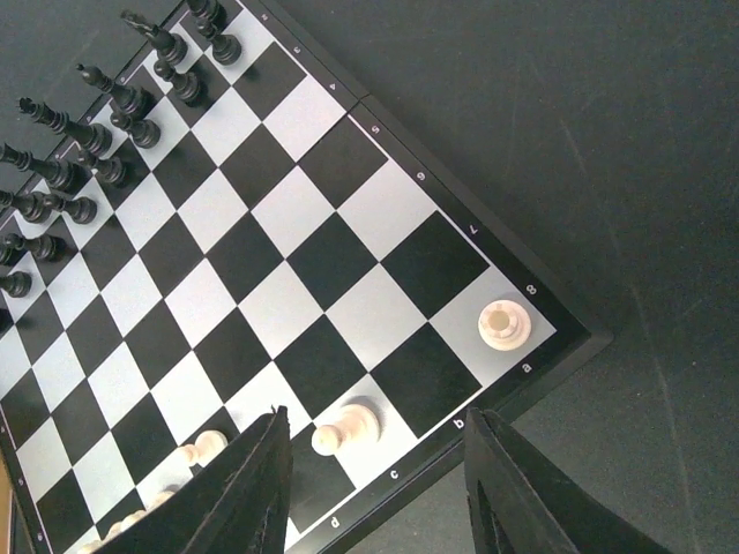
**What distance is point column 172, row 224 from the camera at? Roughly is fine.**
23 cm.

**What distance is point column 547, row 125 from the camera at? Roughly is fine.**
19 cm.

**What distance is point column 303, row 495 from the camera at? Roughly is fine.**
18 cm.

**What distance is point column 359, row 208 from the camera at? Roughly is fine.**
19 cm.

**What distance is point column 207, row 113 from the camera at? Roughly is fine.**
23 cm.

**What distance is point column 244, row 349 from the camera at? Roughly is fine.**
20 cm.

